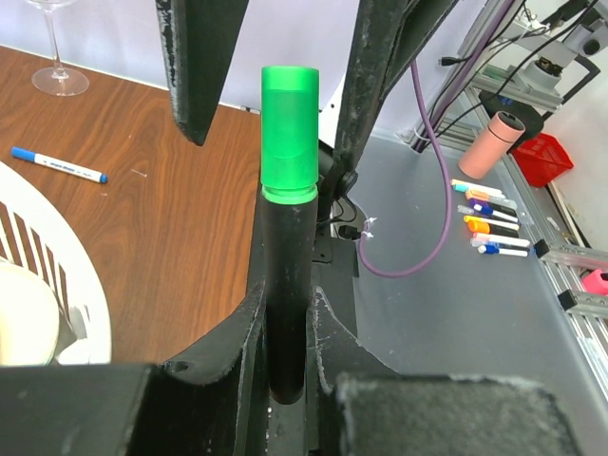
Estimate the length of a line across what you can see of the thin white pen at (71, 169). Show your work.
Actual size ≈ 12.7 cm
Endpoints: (11, 151), (107, 180)
Size in pixels = √((107 - 11)² + (180 - 151)²) = 100 px
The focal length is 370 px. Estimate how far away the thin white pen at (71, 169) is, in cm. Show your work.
Distance = focal length × actual size / size in pixels = 370 × 12.7 / 100 = 47.0 cm
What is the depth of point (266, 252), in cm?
11.0
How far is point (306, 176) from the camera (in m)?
0.100
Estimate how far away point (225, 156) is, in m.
0.625
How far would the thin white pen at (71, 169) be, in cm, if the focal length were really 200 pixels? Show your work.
Distance = focal length × actual size / size in pixels = 200 × 12.7 / 100 = 25.4 cm
